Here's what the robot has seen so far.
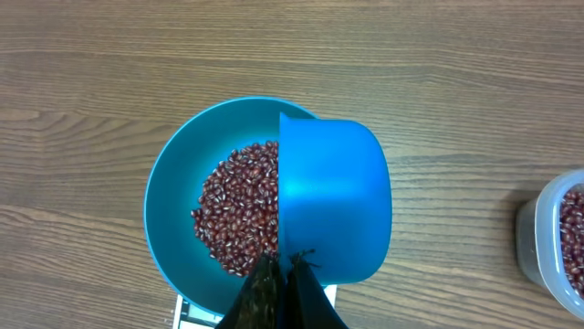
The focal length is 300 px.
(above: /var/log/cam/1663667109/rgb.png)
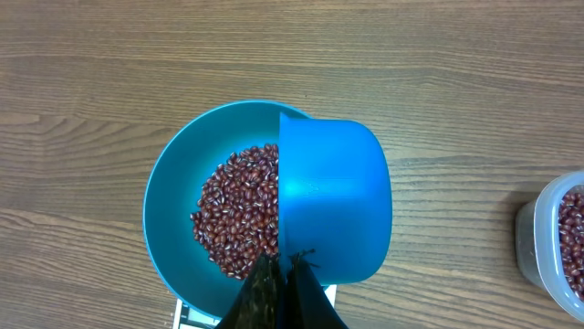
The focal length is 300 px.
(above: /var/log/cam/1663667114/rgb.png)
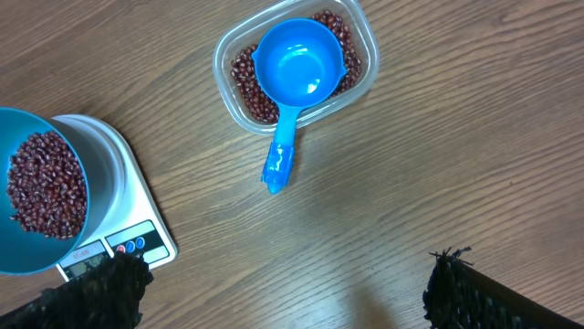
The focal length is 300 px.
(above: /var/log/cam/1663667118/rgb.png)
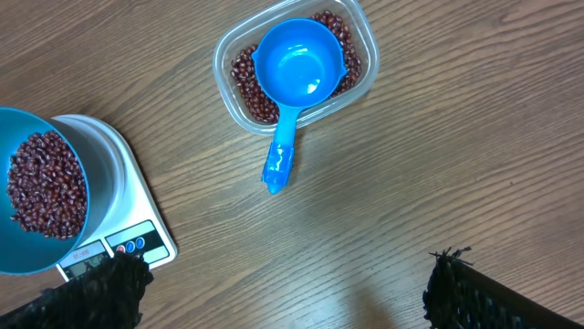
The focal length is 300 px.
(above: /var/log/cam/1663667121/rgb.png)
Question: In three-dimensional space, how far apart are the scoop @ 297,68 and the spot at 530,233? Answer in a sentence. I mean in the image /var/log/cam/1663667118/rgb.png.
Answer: I'd say 34.9 cm.

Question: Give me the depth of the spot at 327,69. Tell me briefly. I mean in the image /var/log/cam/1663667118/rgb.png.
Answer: About 31.8 cm.

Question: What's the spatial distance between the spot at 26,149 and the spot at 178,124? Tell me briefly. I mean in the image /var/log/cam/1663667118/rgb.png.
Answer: Around 17.1 cm, point to point.

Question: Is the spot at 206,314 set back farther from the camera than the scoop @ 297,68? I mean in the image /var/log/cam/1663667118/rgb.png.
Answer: Yes

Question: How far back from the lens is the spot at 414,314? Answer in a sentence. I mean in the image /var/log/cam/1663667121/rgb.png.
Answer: It's about 38.1 cm away.

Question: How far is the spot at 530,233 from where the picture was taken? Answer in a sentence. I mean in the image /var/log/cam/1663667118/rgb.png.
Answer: The camera is 36.4 cm from the spot at 530,233.

